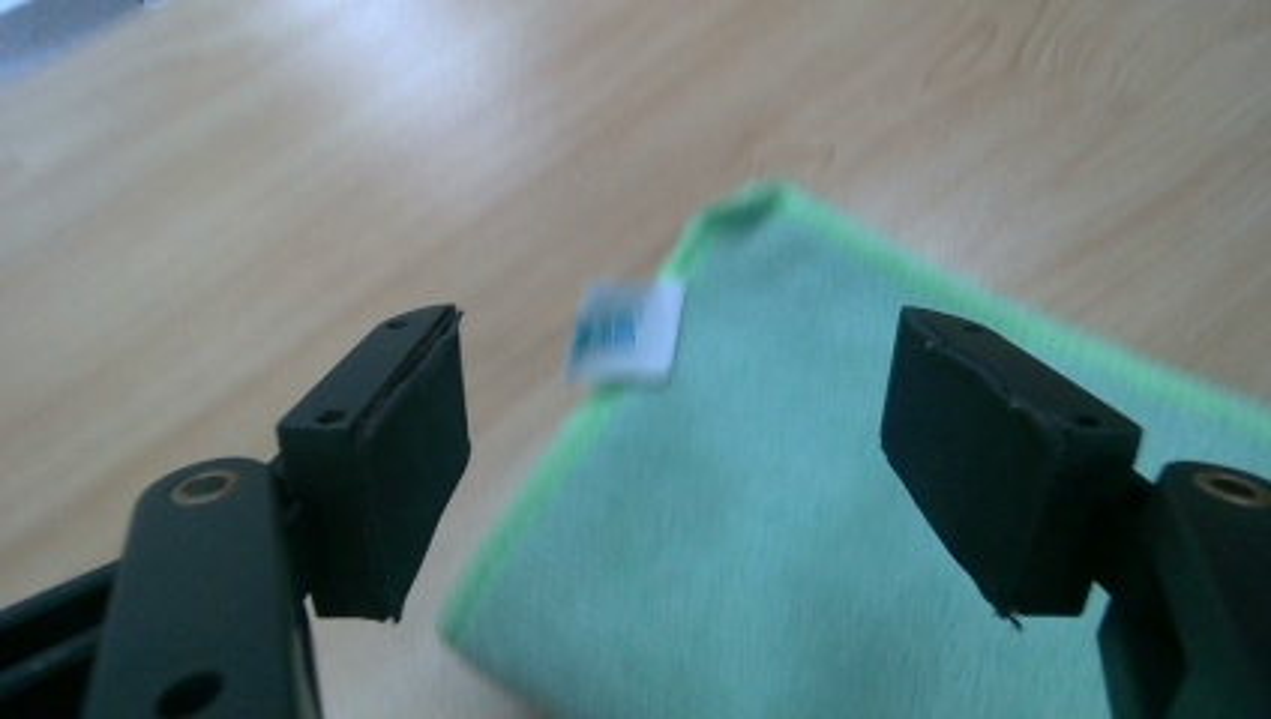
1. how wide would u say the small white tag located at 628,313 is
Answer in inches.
1.0 inches
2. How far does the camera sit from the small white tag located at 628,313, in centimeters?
16.6 centimeters
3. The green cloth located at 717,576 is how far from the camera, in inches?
5.4 inches
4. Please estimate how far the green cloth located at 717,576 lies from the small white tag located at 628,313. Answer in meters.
0.067 meters
